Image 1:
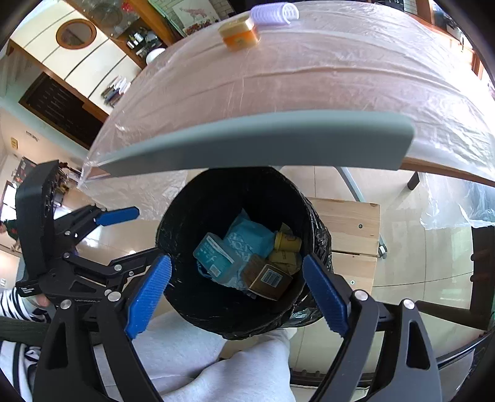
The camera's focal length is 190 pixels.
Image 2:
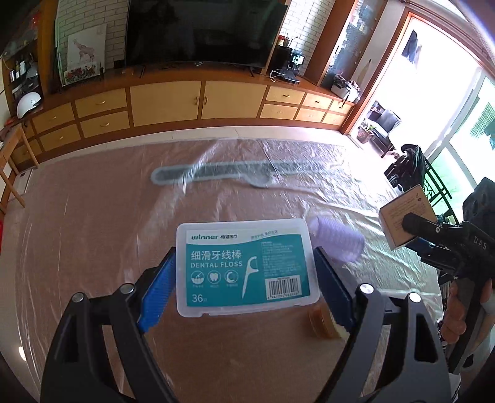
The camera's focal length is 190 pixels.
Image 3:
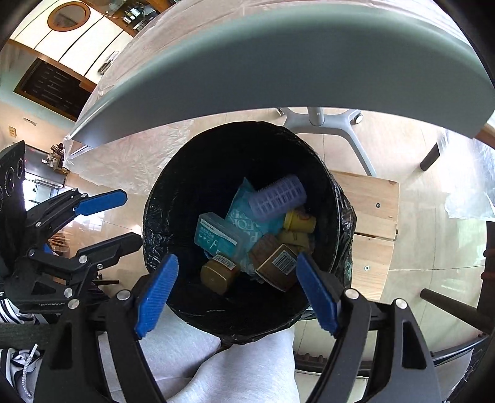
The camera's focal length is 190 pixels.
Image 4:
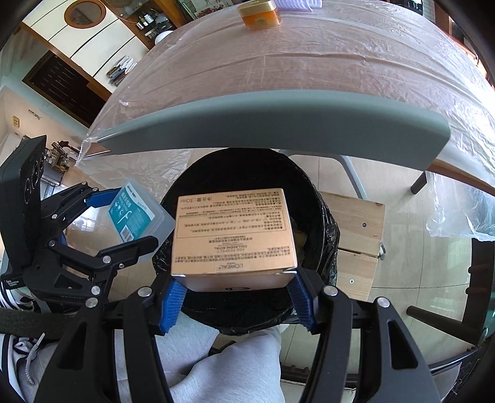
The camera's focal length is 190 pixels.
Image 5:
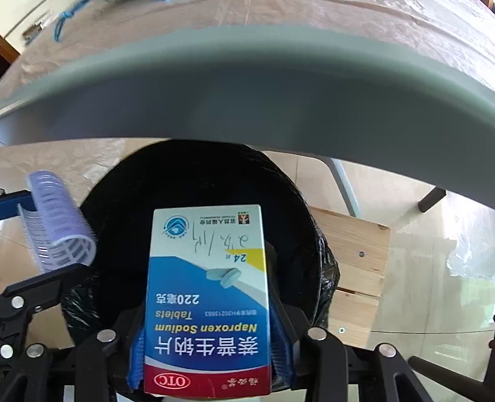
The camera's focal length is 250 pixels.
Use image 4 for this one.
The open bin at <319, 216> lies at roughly 18.7 cm from the camera.
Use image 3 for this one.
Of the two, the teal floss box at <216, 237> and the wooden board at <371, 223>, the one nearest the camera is the teal floss box.
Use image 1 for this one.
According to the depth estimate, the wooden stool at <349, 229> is 39.0 cm from the camera.
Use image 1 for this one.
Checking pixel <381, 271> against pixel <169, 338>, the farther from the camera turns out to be pixel <381, 271>.
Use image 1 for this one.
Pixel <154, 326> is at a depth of 29.3 cm.
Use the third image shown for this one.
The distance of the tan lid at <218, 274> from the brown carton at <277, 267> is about 7.7 cm.
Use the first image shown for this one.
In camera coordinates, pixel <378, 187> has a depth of 79.0 cm.
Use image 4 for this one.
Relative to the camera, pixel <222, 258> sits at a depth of 9.6 cm.
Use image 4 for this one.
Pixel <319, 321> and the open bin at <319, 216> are 13.8 cm apart.
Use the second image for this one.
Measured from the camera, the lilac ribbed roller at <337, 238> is 18.8 cm away.
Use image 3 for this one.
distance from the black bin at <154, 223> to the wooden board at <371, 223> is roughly 39.4 cm
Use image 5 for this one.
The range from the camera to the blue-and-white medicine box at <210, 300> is 8.0 cm.
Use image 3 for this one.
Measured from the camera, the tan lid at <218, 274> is 23.9 cm away.
